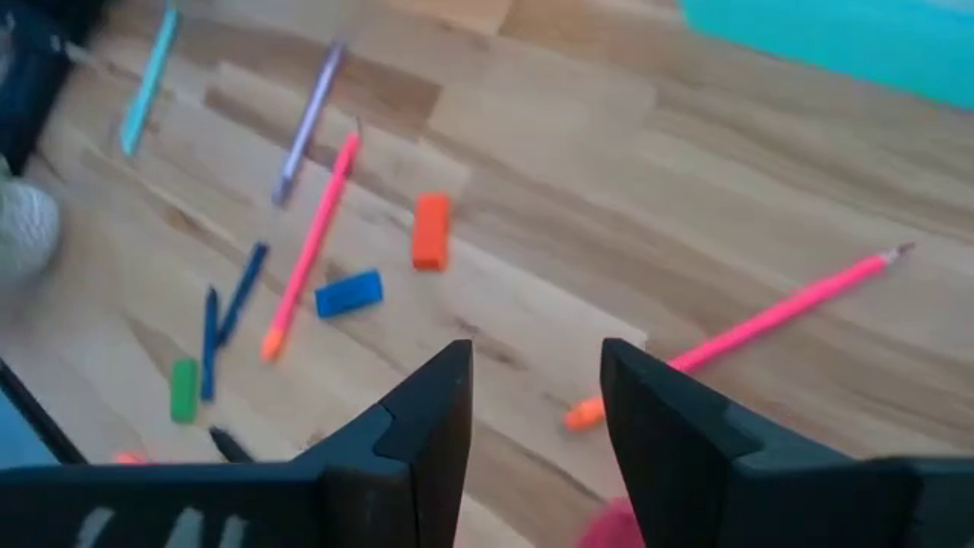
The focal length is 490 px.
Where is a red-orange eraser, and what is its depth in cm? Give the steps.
Location: (431, 223)
Opposite edges: (428, 268), (433, 193)
Apparent size = √((433 - 428)² + (268 - 193)²) = 75 px
Real size ≈ 5.0 cm
Distance = focal length × real size / apparent size = 490 × 5.0 / 75 = 32.7 cm
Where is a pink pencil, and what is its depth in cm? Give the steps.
Location: (271, 347)
Opposite edges: (267, 359), (356, 131)
Apparent size = √((356 - 267)² + (359 - 131)²) = 245 px
Real size ≈ 17.8 cm
Distance = focal length × real size / apparent size = 490 × 17.8 / 245 = 35.6 cm
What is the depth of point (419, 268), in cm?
32.4
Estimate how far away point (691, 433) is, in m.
0.067
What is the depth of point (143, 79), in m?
0.470
